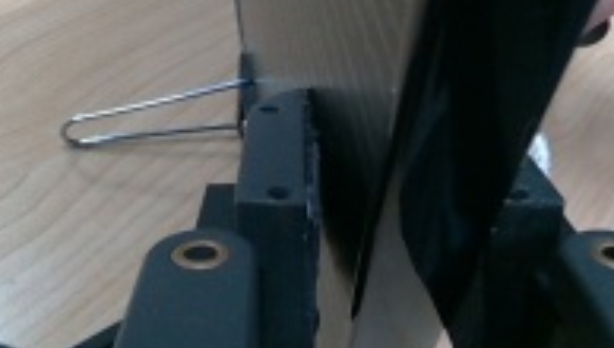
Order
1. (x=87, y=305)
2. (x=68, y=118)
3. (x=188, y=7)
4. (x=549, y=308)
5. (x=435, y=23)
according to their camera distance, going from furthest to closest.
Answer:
1. (x=188, y=7)
2. (x=68, y=118)
3. (x=87, y=305)
4. (x=549, y=308)
5. (x=435, y=23)

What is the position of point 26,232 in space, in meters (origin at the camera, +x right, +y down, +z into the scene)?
(-0.093, 0.019, 0.227)

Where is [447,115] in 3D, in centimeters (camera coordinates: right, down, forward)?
(1.3, -0.5, 6.3)

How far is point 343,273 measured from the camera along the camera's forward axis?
0.296 ft

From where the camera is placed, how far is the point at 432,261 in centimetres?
7.8

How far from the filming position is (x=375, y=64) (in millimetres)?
72

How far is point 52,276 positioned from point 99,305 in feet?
0.058

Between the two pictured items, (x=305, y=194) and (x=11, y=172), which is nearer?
(x=305, y=194)

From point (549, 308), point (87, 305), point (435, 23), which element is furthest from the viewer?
point (87, 305)

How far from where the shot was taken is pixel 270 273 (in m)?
0.084

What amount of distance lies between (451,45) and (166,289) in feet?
0.121

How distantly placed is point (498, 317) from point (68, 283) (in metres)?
0.172

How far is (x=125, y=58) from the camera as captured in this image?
289mm

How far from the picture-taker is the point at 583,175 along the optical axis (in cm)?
34.7

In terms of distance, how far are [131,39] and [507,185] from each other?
25.5 cm

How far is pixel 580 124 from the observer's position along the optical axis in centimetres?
37.4

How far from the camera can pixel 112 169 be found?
25.4 cm

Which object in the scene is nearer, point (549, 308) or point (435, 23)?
point (435, 23)

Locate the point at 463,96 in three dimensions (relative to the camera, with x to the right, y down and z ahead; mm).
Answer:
(14, -7, 61)

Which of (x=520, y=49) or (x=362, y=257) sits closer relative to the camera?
(x=520, y=49)

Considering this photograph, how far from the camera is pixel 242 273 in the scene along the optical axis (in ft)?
0.239

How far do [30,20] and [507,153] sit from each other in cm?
26.4
